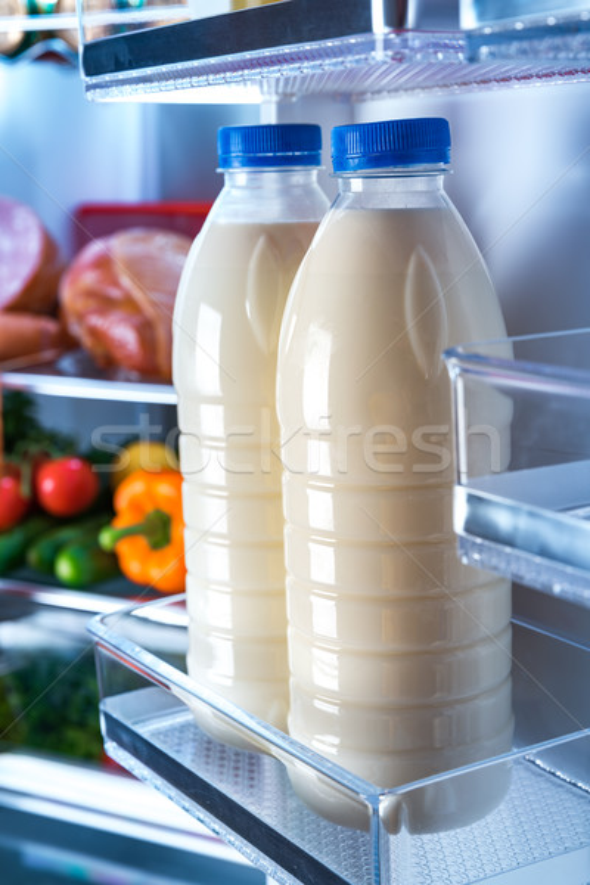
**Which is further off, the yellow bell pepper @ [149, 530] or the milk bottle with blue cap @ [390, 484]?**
the yellow bell pepper

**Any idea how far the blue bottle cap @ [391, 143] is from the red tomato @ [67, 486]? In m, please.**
~0.606 metres

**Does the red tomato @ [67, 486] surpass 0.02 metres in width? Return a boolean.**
true

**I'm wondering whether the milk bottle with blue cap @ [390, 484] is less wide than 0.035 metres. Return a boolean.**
false

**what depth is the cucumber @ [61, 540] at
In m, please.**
~1.149 metres

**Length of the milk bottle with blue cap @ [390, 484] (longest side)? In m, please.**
~0.255 metres

